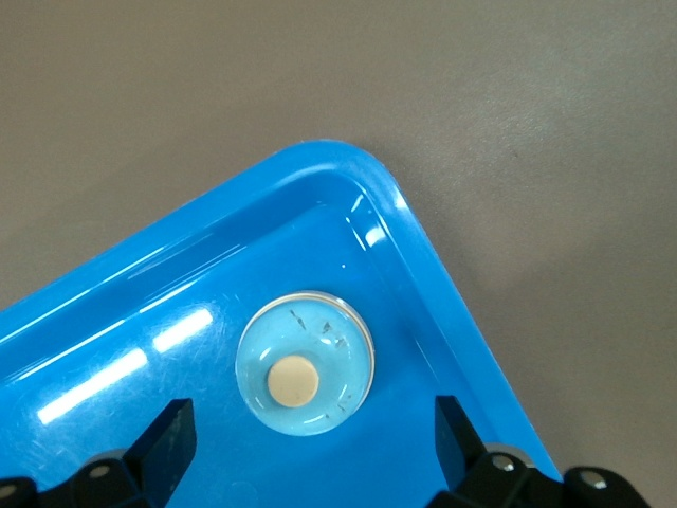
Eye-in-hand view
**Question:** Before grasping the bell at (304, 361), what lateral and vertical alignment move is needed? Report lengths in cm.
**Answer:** 0.4 centimeters left and 1.8 centimeters up

